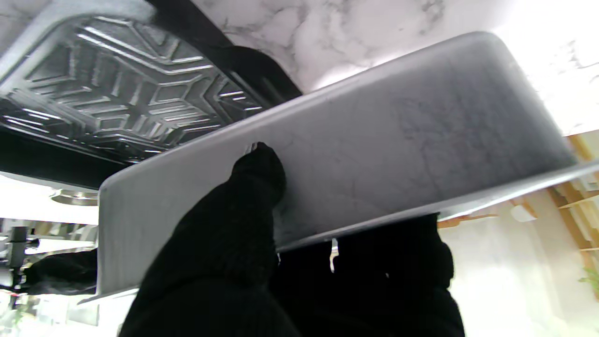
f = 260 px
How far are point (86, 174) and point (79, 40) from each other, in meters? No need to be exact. approx 0.26 metres
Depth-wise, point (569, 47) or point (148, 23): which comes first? Point (148, 23) is nearer the lens.
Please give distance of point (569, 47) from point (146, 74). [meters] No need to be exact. My estimate is 0.42 metres.
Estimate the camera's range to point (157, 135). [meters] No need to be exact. It's about 0.36 metres away.
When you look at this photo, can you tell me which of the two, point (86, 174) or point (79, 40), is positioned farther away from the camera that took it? Point (86, 174) is the farther one.
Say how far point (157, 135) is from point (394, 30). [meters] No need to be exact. roughly 0.32 metres
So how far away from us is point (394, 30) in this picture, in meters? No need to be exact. Looks like 0.22 metres.
